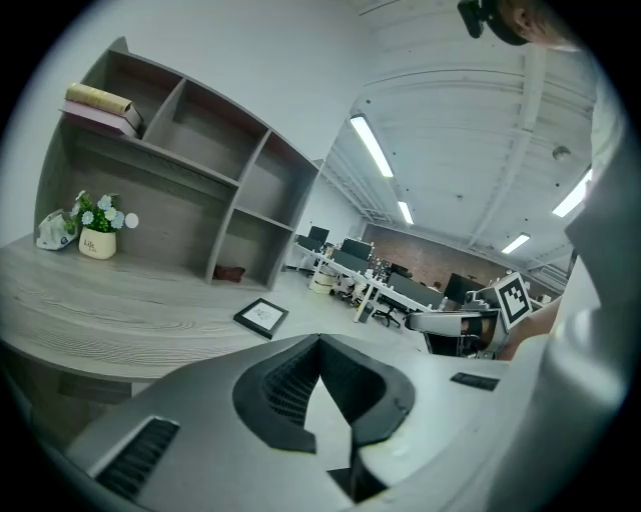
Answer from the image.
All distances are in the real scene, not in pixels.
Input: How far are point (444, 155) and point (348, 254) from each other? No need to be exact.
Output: 2.3 m.
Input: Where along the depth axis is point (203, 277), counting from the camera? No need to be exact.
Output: 0.5 m.
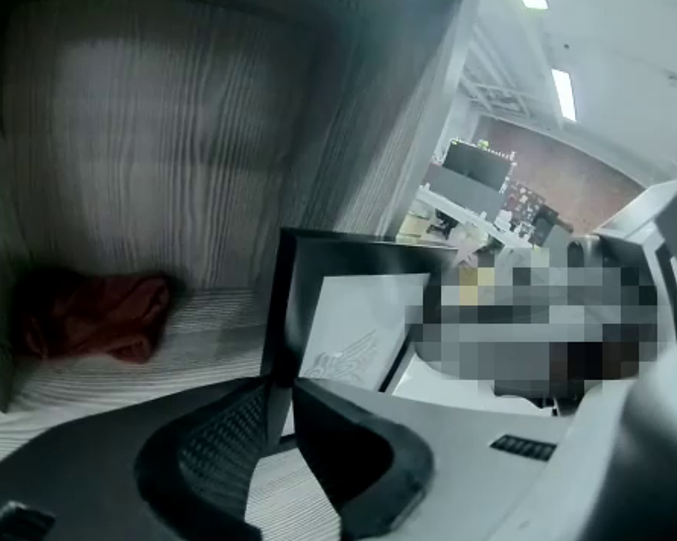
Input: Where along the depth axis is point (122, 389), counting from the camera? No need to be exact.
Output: 0.1 m.
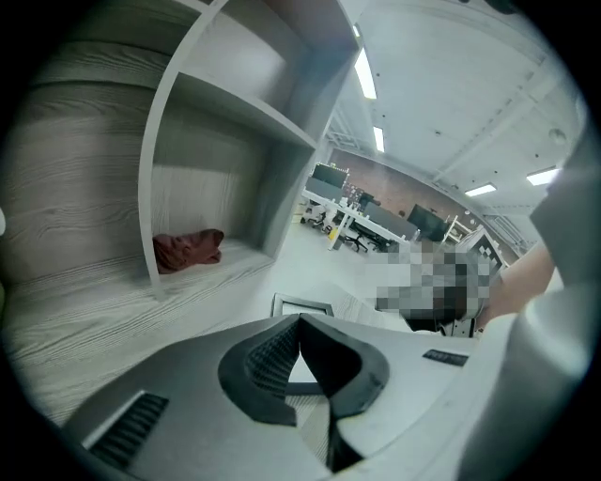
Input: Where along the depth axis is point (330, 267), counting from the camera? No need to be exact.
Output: 1.9 m.
